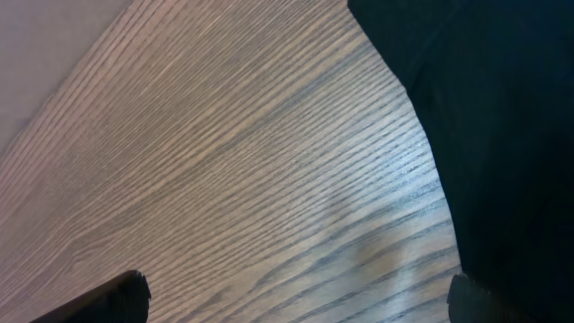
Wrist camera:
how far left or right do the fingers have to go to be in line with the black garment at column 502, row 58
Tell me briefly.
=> 9.4 centimetres right, more or less.
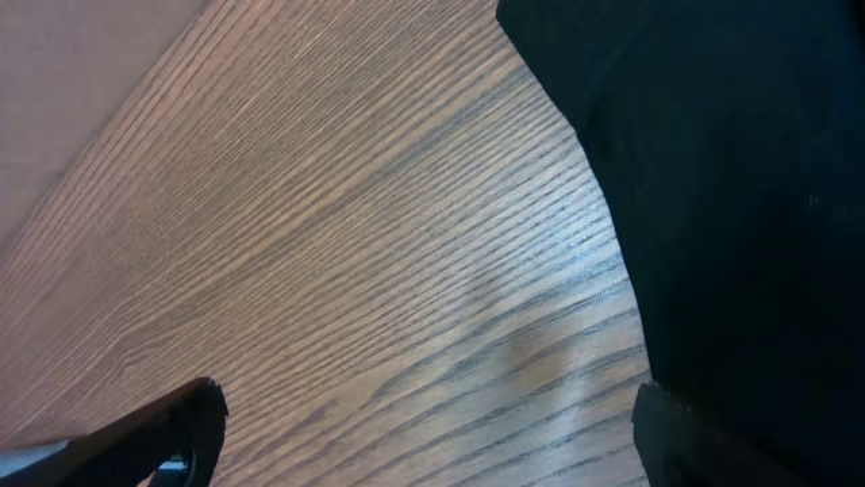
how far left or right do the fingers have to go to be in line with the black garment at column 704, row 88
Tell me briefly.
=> 8.7 centimetres right, more or less.
